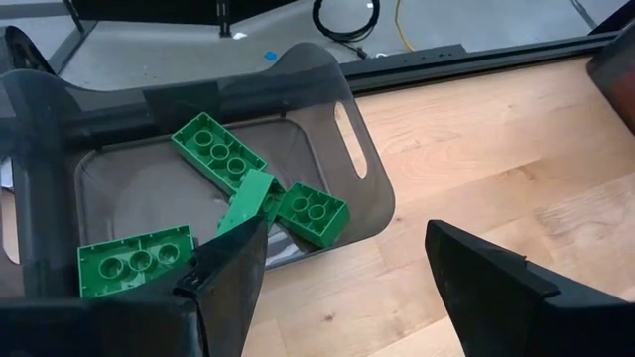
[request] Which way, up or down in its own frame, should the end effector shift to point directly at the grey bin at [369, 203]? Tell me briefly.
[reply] Shift down.
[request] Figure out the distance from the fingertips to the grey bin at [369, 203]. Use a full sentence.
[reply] The gap between the jaw tips and the grey bin at [369, 203] is about 4.2 inches.
